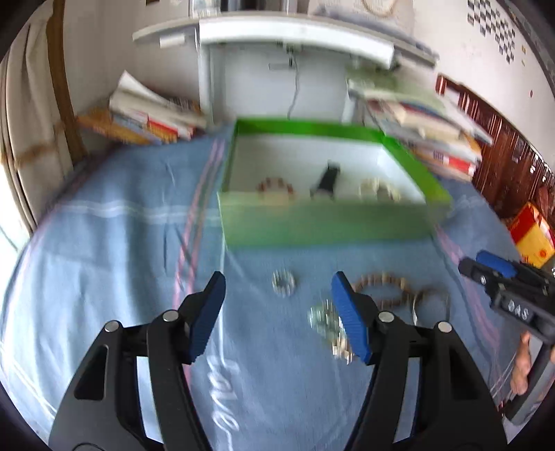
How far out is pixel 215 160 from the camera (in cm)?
34.6

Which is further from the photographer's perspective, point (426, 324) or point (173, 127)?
point (173, 127)

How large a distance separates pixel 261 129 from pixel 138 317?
1.029 feet

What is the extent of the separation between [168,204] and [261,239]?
15.2 centimetres

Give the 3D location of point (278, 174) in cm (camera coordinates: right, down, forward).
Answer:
(0.2, -6.9, 32.1)

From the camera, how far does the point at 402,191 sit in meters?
0.310

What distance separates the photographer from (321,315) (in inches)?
7.17

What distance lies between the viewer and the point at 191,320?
7.0 centimetres

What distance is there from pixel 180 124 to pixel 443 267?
521 millimetres

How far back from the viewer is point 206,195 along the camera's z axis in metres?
0.285

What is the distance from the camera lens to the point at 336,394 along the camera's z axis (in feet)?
0.423

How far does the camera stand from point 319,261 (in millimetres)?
224

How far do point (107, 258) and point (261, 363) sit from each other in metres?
0.215

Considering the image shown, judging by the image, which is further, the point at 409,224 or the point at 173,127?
the point at 173,127

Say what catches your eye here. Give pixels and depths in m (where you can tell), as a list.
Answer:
- green box [322, 222]: 0.203 m
- small silver ring [283, 282]
- white desk shelf [295, 31]
- red bead bracelet [275, 185]
- black clip [326, 180]: 0.263 m
- wooden bead bracelet [381, 288]

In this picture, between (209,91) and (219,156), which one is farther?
(209,91)

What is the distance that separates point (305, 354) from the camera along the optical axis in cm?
15.6

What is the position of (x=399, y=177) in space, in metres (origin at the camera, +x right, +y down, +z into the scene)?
(0.209, -0.074, 0.316)
